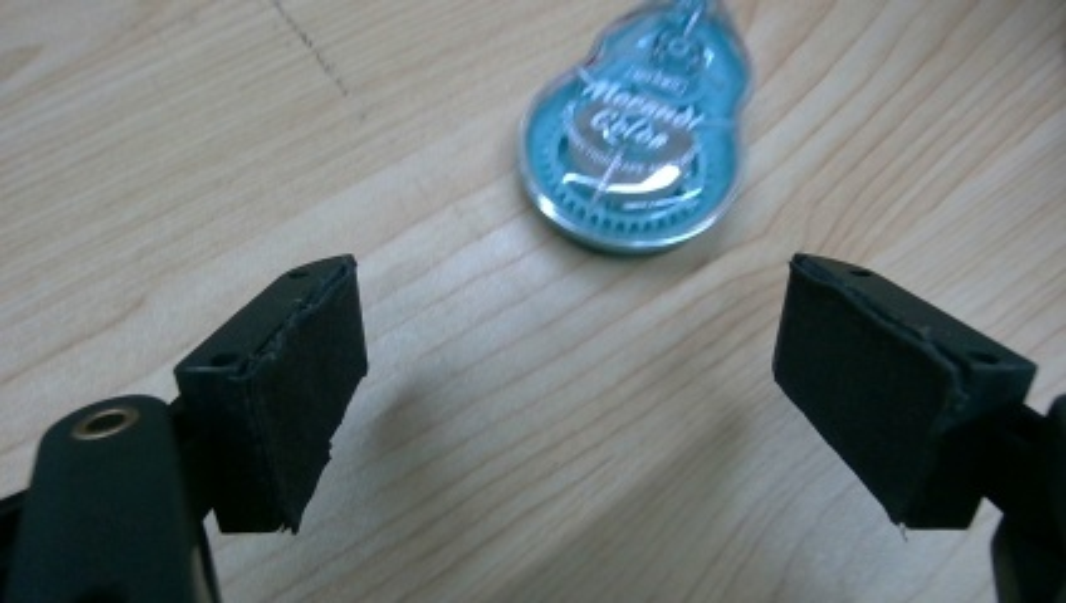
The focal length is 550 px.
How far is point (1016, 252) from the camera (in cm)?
12.3
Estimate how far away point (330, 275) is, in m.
0.09
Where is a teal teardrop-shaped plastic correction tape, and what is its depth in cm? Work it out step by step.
Position in the image: (632, 154)
Edge pixels: (524, 126), (737, 126)
Size in pixels = 737 - 524 = 213 px
Real size ≈ 4.8 cm
Distance = focal length · real size / size in pixels = 550 · 4.8 / 213 = 12.4 cm
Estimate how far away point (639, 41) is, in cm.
13.1
